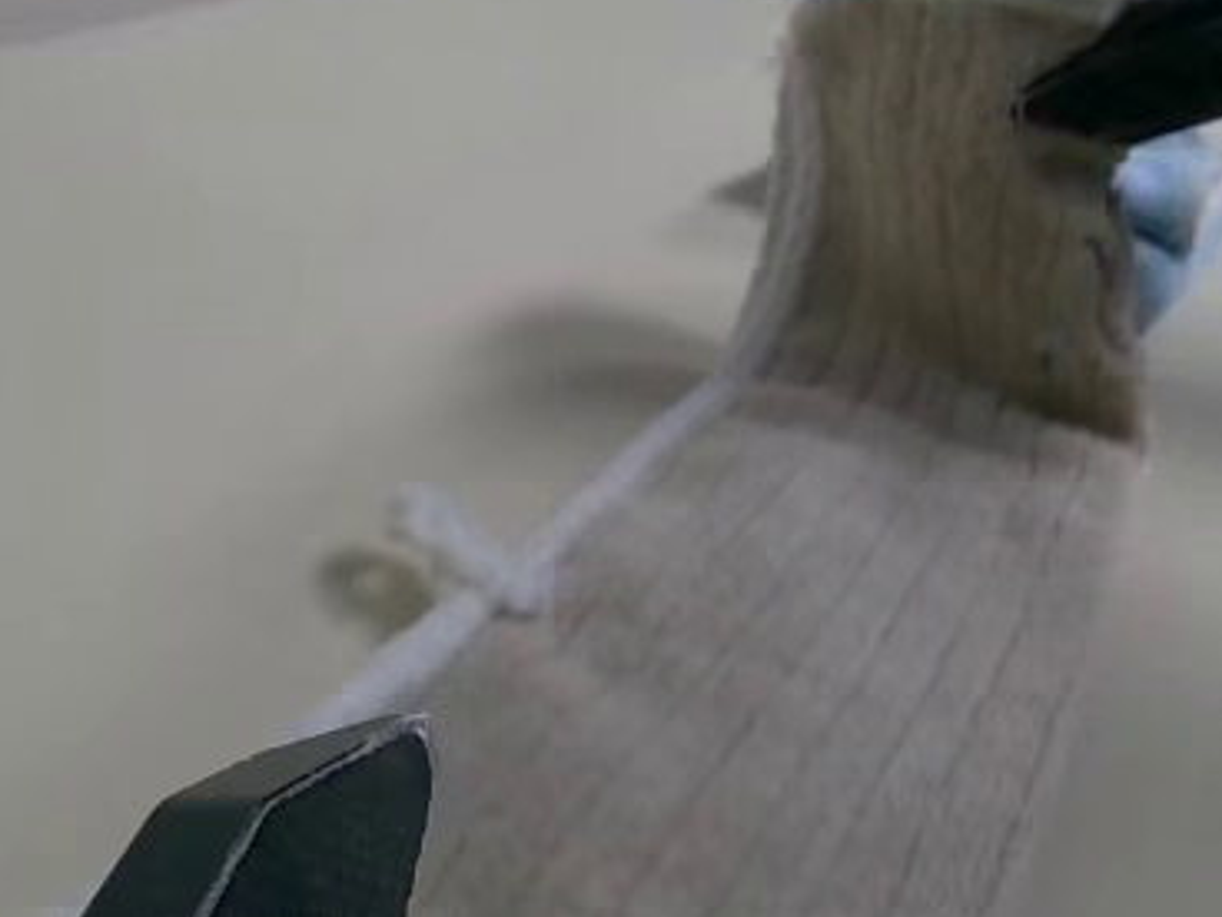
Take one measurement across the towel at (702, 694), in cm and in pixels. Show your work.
Actual size ≈ 10.4 cm
Edges: (469, 643), (1050, 772)
Size in the image = √((1050 − 469)² + (772 − 643)²) = 595 px
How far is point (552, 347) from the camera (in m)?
0.343
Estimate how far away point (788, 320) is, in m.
0.351
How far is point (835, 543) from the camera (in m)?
0.276
